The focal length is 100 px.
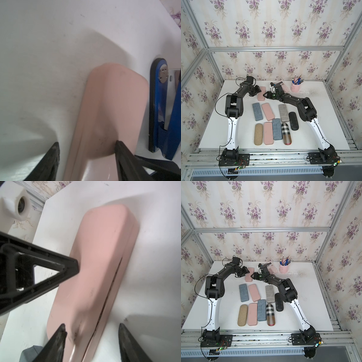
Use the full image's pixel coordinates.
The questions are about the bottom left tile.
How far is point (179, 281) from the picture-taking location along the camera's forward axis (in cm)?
7.5

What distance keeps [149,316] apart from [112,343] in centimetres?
4.2

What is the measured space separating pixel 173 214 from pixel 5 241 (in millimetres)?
146

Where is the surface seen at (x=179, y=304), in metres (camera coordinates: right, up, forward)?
(0.061, -0.021, 0.072)

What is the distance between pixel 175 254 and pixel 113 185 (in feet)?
0.410

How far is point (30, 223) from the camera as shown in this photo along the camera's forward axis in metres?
0.464

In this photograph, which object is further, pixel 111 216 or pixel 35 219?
pixel 35 219

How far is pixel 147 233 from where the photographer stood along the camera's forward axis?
9.7 centimetres

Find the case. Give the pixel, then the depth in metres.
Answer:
(101, 258), 0.094 metres

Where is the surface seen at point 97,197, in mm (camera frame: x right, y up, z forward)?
(11, 111, 165)

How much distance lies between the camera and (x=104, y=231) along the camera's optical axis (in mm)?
99

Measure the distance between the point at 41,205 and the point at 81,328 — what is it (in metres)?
0.529

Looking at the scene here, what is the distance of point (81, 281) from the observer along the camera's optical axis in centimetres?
10.2

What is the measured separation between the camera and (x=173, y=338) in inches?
2.79

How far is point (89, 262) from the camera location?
0.101m

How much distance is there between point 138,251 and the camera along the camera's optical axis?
0.326 feet

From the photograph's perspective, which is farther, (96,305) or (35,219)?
(35,219)
